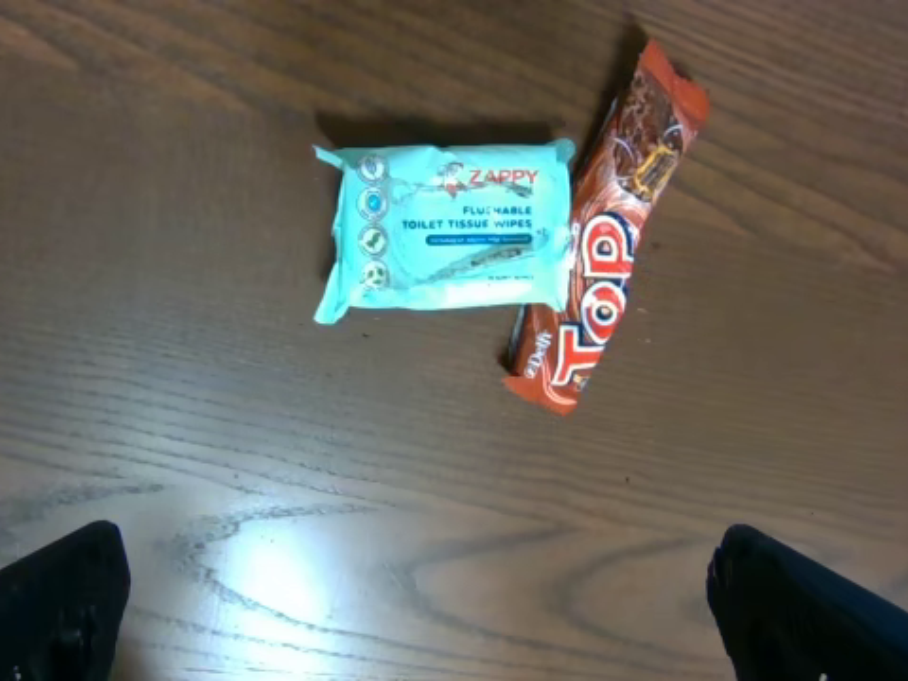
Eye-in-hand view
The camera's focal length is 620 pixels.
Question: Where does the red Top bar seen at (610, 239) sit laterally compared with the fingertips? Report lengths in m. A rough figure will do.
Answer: 0.09 right

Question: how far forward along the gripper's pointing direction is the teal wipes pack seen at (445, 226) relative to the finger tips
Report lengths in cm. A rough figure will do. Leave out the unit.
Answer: 20

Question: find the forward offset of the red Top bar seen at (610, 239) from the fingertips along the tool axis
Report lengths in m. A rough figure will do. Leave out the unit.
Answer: 0.22

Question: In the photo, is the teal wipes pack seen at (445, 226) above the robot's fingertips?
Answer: yes

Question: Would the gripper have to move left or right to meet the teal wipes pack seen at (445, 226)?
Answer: right

